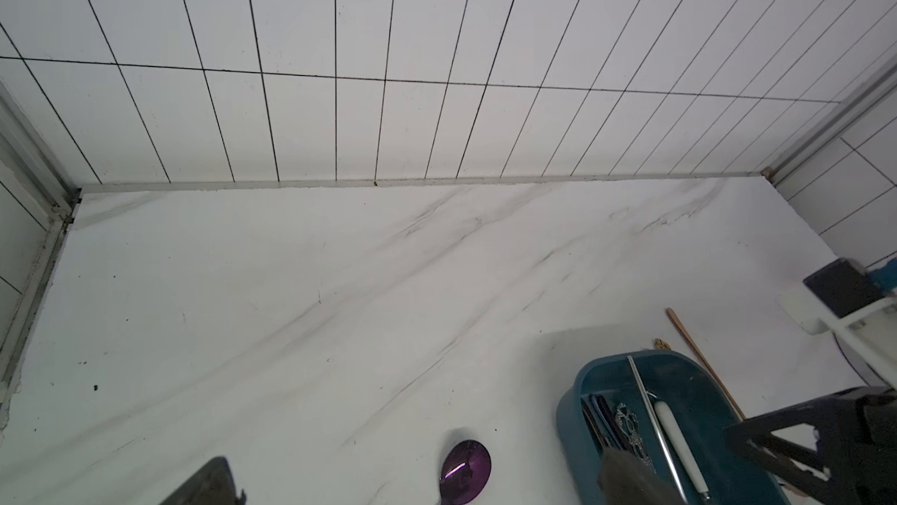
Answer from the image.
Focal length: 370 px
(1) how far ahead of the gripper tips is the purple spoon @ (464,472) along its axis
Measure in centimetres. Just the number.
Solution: 14.7
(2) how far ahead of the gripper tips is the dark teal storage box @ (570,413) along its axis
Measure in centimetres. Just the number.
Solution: 17.8
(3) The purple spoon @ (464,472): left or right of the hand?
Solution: right
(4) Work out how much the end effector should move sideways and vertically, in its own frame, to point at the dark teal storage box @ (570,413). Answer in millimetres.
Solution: right: 146; down: 182
